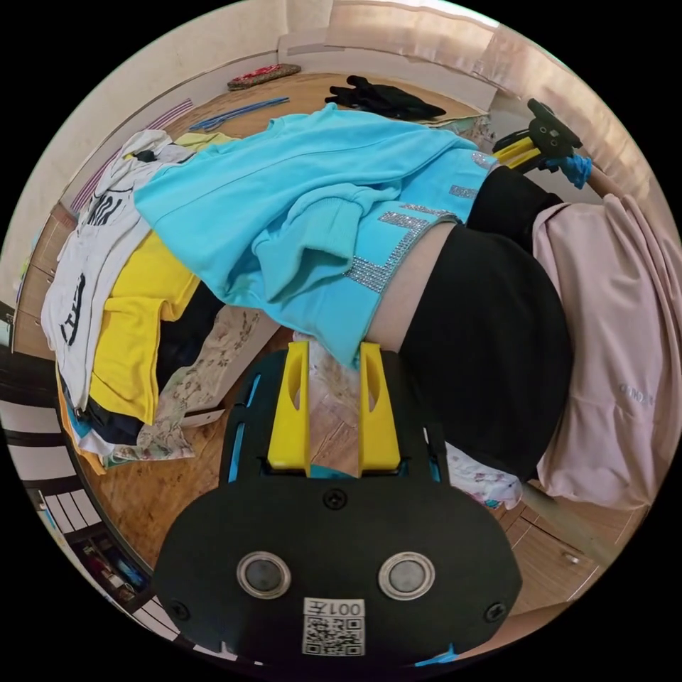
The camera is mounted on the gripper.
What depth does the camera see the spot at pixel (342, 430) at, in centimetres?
68.8
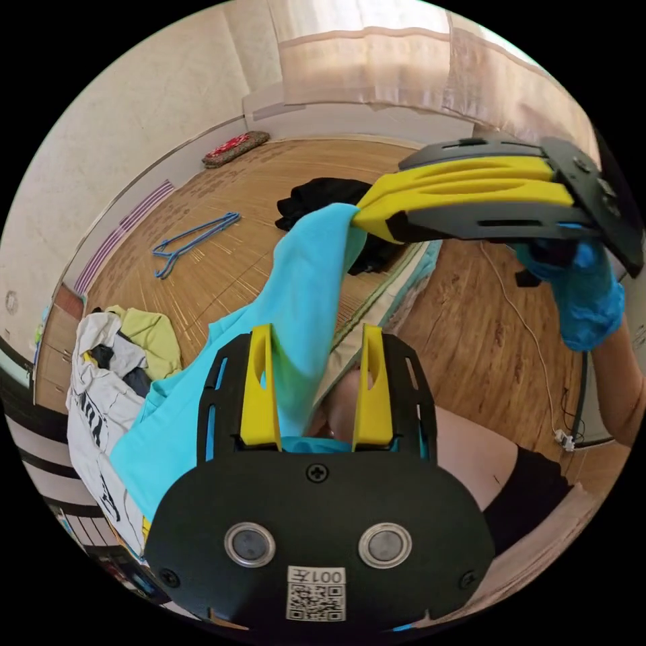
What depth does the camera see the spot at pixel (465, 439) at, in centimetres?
16.2
